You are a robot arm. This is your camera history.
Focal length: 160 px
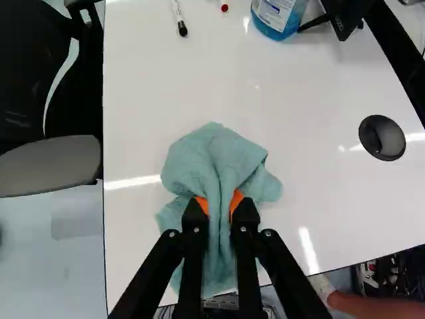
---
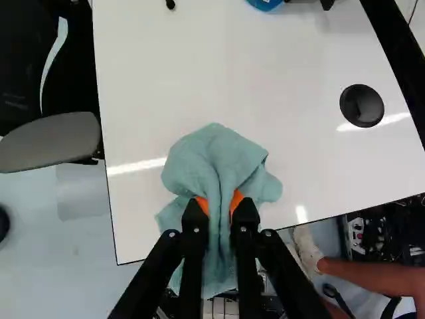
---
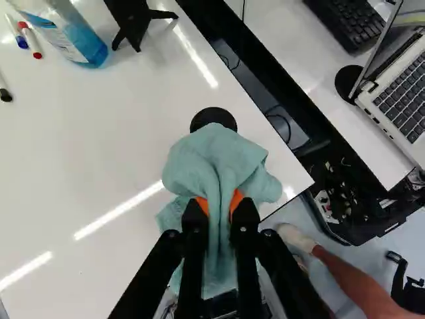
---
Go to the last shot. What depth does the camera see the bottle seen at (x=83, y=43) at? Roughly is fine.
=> ~276 millimeters
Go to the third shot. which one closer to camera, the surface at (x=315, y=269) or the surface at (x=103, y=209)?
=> the surface at (x=103, y=209)
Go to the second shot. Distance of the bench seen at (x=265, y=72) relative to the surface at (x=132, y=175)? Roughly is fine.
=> ~327 millimeters
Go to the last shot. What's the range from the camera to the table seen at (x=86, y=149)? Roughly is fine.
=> ~301 millimeters
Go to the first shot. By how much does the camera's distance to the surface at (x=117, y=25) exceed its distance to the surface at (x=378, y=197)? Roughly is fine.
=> ~95 millimeters
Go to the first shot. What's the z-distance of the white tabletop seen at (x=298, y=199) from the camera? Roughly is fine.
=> ~260 millimeters
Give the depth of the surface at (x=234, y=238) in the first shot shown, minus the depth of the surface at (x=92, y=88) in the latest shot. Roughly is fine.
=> -199 millimeters
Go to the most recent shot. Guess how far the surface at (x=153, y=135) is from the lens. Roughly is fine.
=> ~305 millimeters
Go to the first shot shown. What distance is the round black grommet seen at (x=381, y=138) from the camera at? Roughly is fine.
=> ~283 millimeters
